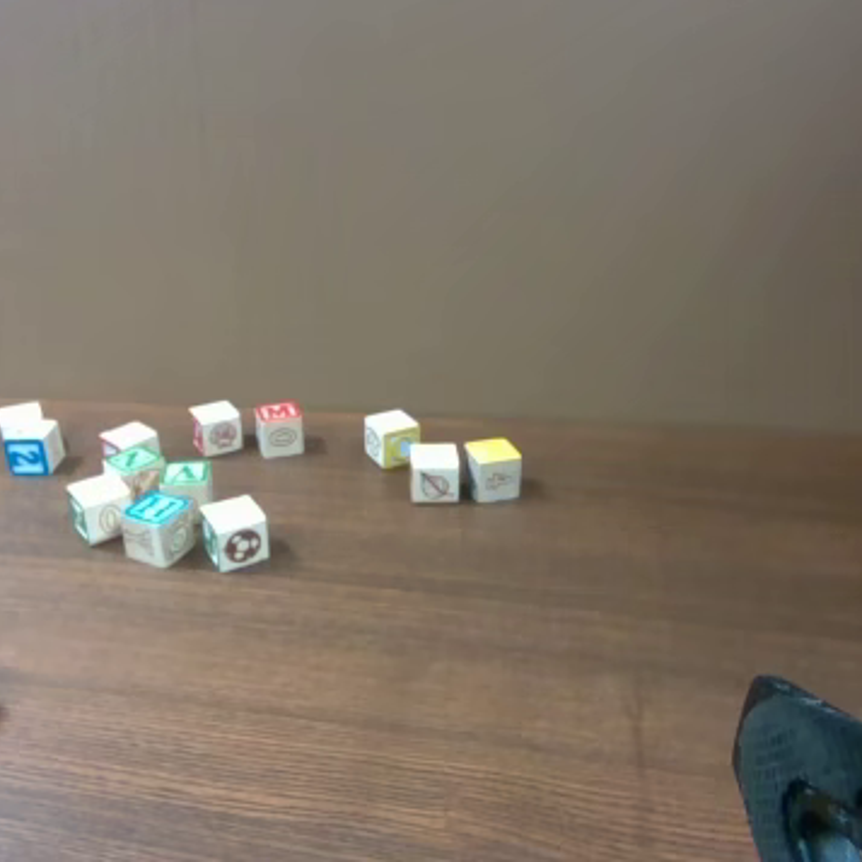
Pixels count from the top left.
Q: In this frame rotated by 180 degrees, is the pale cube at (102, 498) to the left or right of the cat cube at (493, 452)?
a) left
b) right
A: b)
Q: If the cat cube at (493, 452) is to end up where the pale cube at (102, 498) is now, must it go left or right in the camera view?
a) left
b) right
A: a)
